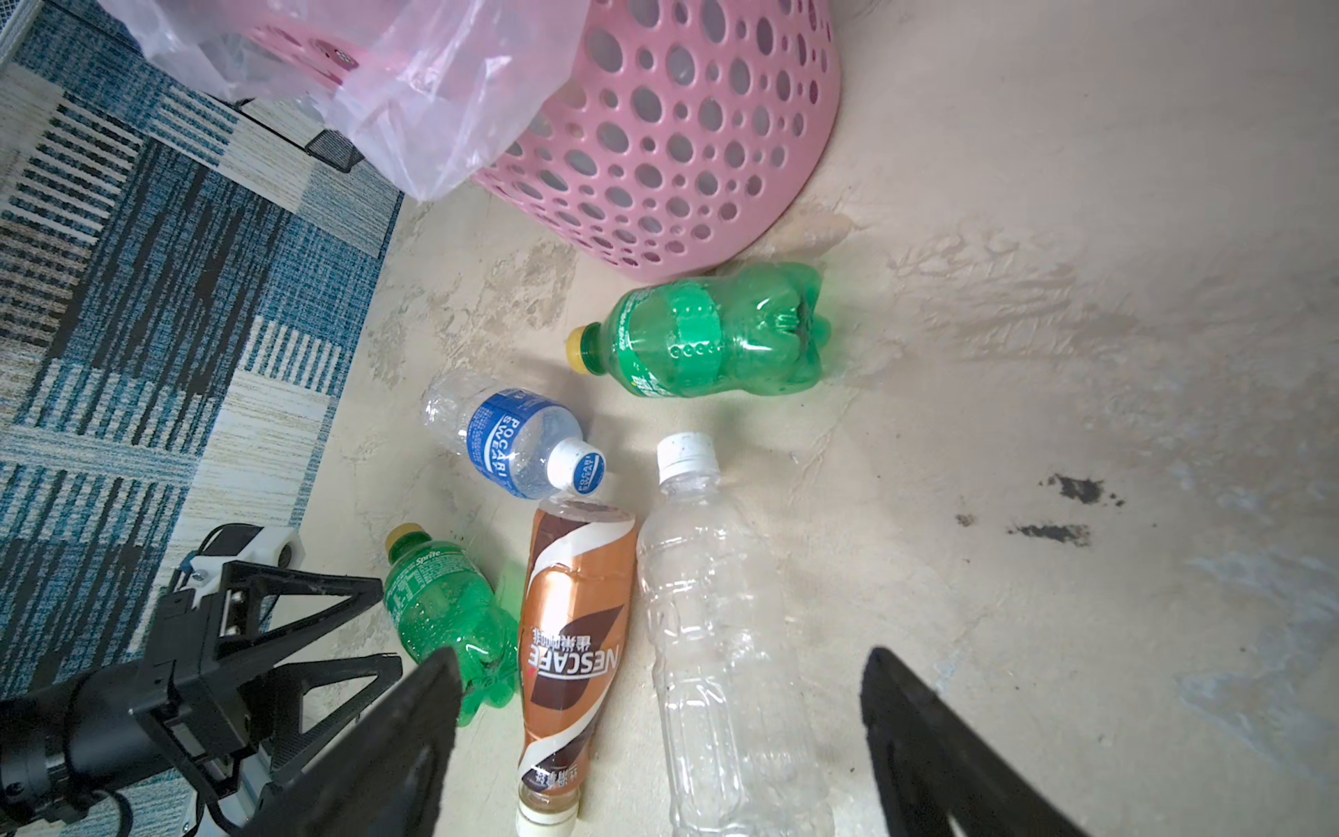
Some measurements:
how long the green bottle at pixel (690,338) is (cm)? 15.3 cm.
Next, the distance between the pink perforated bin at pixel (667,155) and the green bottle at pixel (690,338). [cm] 7.9 cm.
